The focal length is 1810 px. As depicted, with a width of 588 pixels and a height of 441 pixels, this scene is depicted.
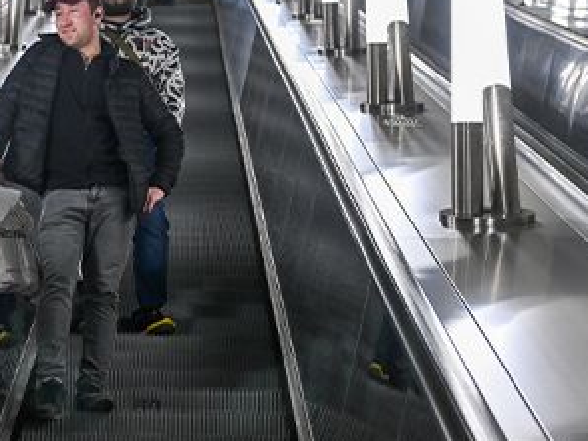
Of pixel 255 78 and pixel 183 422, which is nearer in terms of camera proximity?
pixel 183 422

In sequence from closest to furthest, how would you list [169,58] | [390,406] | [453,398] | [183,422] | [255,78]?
1. [453,398]
2. [390,406]
3. [183,422]
4. [169,58]
5. [255,78]

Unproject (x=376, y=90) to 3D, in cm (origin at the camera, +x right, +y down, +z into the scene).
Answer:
(36, -57, 802)

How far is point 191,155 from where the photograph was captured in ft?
38.9

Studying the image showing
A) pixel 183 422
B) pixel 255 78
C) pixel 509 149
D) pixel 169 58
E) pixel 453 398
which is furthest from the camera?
pixel 255 78

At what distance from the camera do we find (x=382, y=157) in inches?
266

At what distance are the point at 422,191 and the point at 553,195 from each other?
18.3 inches

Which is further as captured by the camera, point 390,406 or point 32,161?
point 32,161

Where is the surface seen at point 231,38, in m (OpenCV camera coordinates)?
(-0.55, -1.61, 15.98)

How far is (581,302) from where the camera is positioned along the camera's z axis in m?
4.49

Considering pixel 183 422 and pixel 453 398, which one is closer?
pixel 453 398

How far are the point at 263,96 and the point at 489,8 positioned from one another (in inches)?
210

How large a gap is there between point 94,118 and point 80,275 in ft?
3.38

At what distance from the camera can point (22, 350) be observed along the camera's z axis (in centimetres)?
697

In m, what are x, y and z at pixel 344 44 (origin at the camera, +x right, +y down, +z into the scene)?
(0.29, -1.02, 10.58)

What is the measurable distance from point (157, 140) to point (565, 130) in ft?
12.4

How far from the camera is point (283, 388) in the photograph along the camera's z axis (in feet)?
22.8

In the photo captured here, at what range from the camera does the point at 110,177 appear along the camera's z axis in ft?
21.7

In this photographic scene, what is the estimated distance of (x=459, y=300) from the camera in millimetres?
4438

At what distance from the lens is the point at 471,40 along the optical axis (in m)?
5.28

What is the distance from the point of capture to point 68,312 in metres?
6.57

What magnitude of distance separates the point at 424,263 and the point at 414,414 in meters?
1.02

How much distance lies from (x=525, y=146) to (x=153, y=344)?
1.86 meters
